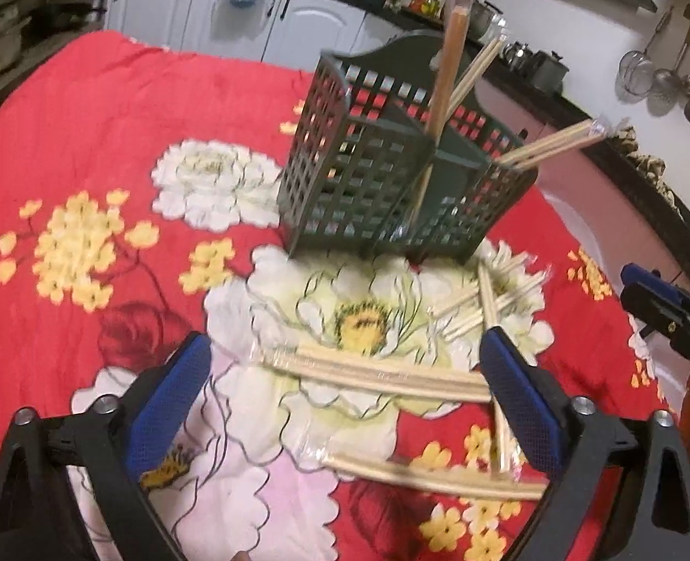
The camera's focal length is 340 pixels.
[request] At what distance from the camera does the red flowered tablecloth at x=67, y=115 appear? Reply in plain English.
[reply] In camera coordinates, the red flowered tablecloth at x=67, y=115 has a depth of 0.212 meters.
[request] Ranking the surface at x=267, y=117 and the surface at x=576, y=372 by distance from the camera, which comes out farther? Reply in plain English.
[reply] Of the surface at x=267, y=117 and the surface at x=576, y=372, the one sitting further away is the surface at x=267, y=117.
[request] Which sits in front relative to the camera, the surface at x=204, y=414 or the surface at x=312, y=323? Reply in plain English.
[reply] Between the surface at x=312, y=323 and the surface at x=204, y=414, the nearer to the camera turns out to be the surface at x=204, y=414.
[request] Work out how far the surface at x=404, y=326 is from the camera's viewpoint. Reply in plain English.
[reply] The camera sees the surface at x=404, y=326 at a depth of 0.219 meters.
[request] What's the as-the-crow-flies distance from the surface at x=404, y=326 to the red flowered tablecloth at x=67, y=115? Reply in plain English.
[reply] Taking depth into account, the surface at x=404, y=326 and the red flowered tablecloth at x=67, y=115 are 0.358 meters apart.
